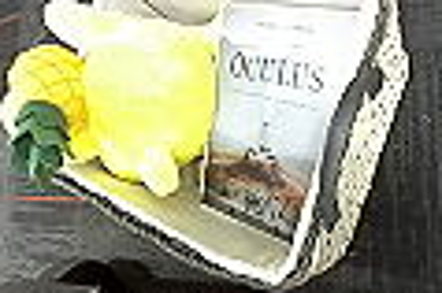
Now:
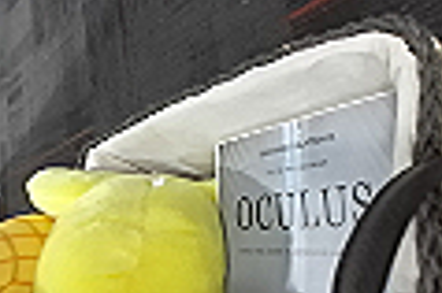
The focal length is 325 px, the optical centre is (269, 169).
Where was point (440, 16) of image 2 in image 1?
out of view
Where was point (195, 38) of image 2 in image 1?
out of view
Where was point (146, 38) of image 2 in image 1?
out of view
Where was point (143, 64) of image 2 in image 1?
out of view
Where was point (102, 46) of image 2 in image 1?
out of view
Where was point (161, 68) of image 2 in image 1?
out of view
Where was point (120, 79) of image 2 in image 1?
out of view
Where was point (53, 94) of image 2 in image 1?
out of view
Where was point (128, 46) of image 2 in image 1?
out of view
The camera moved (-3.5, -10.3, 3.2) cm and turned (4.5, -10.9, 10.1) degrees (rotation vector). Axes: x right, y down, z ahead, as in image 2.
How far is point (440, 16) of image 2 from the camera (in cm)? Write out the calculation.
Match in image 1: out of view, so can't triangulate
Depth by eye: about 40.0 cm
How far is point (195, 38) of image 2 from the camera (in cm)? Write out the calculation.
Match in image 1: out of view, so can't triangulate
Depth by eye: about 66.6 cm
